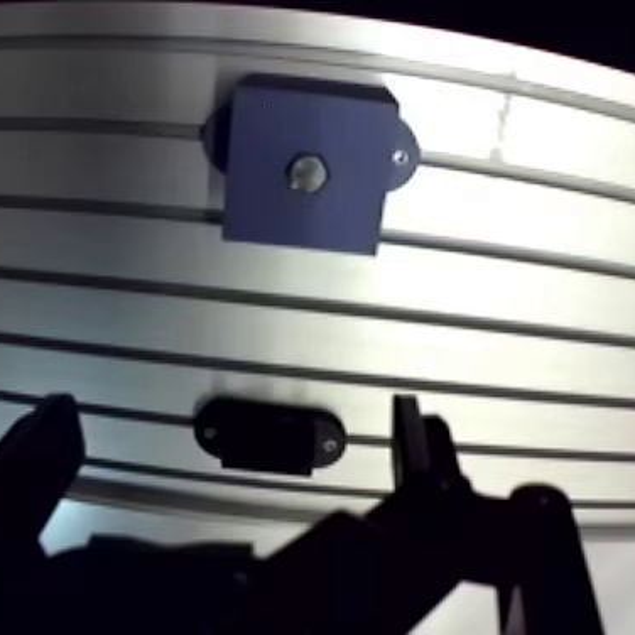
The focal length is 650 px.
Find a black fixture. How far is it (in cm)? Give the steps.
Position in the image: (271, 434)
Endpoints: (193, 427), (346, 446)
Apparent span = √((346 - 193)² + (446 - 427)²) = 154 px
True span ≈ 10.5 cm
Distance = focal length · true span / apparent span = 650 · 10.5 / 154 = 44.3 cm
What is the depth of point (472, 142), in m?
0.350
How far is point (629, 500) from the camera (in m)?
0.487
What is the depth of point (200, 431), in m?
0.431
